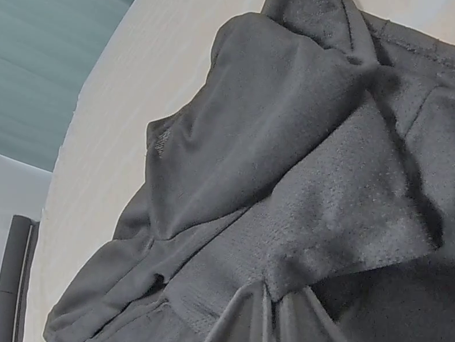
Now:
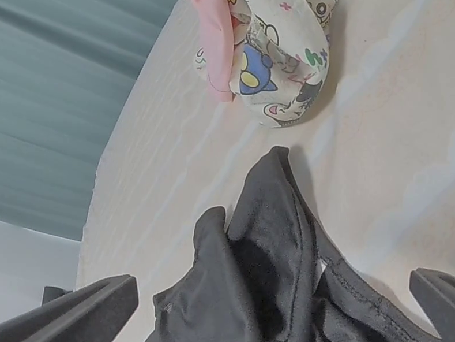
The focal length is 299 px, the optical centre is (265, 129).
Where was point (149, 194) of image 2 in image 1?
[142, 80]
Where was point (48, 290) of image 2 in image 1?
[16, 220]
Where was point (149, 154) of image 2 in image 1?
[145, 48]
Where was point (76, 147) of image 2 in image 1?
[61, 73]
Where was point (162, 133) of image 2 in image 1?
[163, 24]
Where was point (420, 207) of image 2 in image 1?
out of view
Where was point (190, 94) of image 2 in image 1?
out of view
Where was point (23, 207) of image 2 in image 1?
[0, 132]
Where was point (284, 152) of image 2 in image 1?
out of view
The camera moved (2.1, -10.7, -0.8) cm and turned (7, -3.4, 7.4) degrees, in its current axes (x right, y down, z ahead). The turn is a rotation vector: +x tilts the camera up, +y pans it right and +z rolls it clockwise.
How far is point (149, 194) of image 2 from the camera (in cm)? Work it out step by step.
In image 1: (142, 80)
Lens distortion: too large to triangulate
Depth: about 47.7 cm
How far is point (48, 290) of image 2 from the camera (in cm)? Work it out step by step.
In image 1: (16, 220)
Lens distortion: too large to triangulate
Depth: about 185.1 cm
